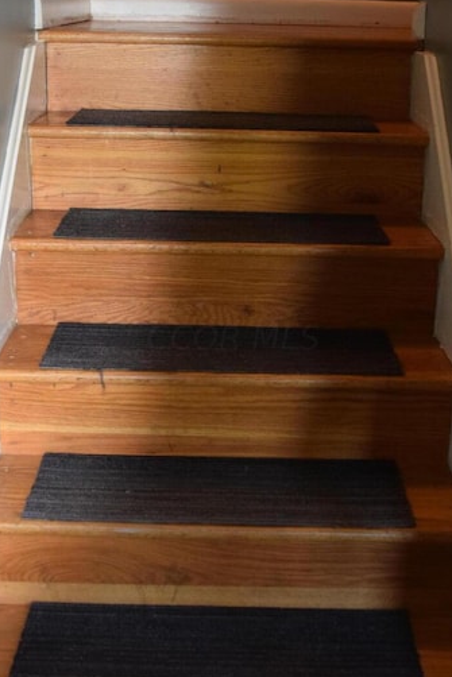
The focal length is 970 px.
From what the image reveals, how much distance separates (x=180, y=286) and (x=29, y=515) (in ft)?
1.92

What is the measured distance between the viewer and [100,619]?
162cm

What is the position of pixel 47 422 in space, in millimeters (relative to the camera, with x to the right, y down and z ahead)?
(-330, 156, 1809)

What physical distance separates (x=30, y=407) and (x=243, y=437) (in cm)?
40

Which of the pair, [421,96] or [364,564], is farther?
[421,96]

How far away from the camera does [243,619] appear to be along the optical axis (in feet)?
5.34

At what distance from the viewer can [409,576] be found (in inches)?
64.6

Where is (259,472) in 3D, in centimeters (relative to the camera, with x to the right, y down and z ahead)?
(6, 24, 177)

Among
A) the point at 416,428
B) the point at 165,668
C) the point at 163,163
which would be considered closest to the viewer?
the point at 165,668

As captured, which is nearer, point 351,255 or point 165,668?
point 165,668

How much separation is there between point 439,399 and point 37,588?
78cm

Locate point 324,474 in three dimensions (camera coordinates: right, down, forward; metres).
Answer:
(0.18, 0.25, 1.77)

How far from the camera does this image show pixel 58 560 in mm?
1636

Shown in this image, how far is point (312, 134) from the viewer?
6.81 ft

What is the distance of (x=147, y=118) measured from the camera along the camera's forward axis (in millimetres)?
2243

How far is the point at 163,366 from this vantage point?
1.79m

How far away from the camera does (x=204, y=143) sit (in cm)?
210

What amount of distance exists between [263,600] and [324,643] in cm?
13

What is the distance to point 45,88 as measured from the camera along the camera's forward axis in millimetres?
2317

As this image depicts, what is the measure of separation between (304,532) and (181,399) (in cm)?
35

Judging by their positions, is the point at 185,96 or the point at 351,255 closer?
the point at 351,255

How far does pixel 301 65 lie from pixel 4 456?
1170 millimetres

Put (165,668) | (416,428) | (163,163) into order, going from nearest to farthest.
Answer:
1. (165,668)
2. (416,428)
3. (163,163)
